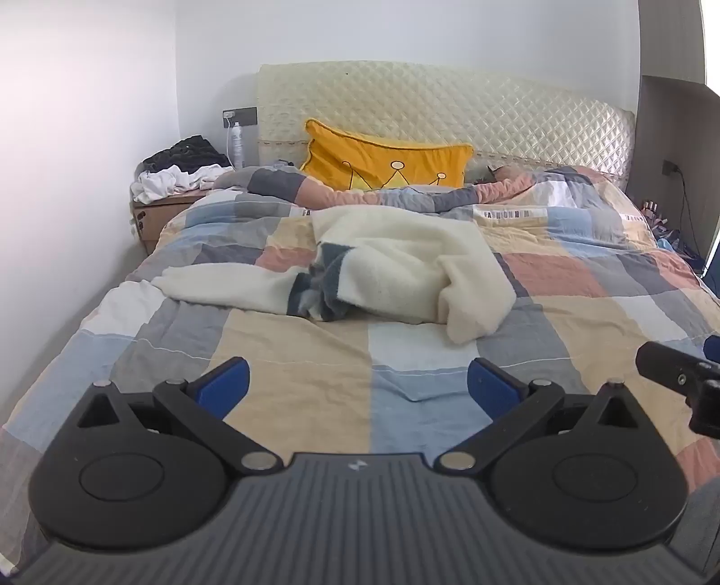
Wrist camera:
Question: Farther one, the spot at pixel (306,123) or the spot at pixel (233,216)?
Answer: spot at pixel (306,123)

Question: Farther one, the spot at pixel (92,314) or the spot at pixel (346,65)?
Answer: spot at pixel (346,65)

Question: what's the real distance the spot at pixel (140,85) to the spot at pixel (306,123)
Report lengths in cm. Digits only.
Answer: 79.1

